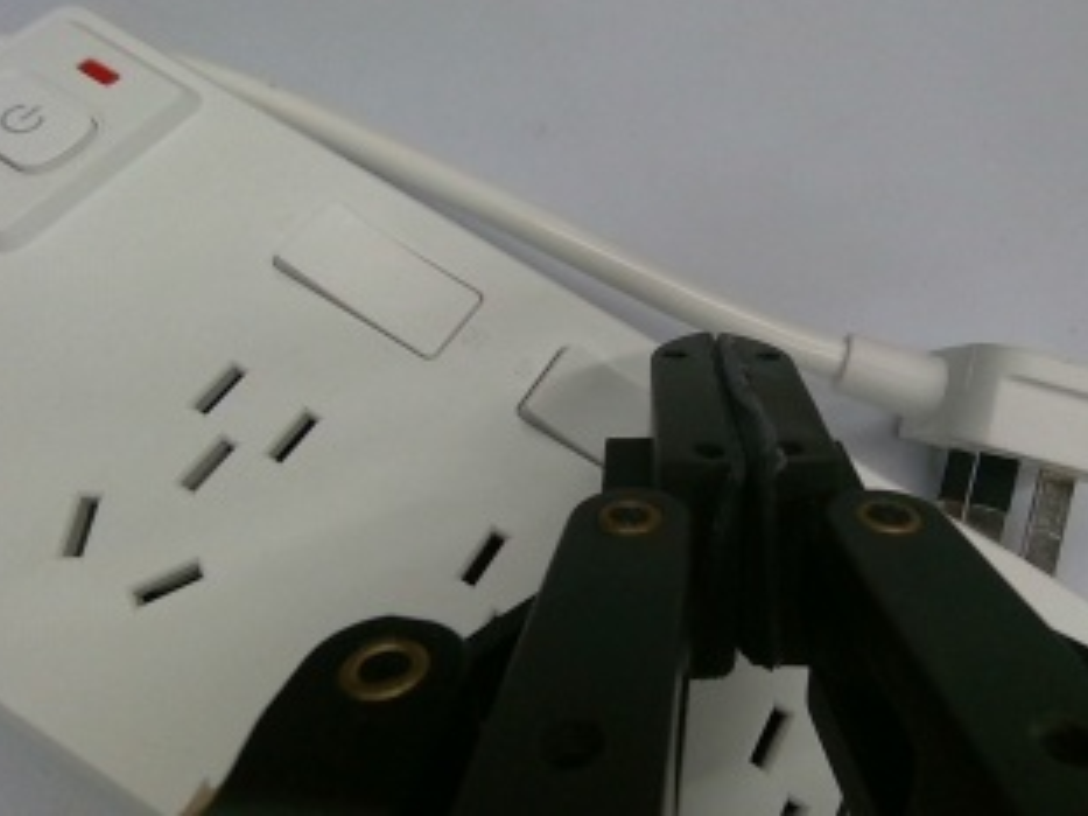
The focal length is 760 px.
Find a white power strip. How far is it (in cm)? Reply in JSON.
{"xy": [271, 404], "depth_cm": 10.5}
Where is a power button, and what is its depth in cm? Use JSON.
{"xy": [19, 117], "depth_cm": 11.4}
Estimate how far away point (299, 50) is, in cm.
16.3
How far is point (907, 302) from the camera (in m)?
0.164
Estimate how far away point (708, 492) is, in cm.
7.8
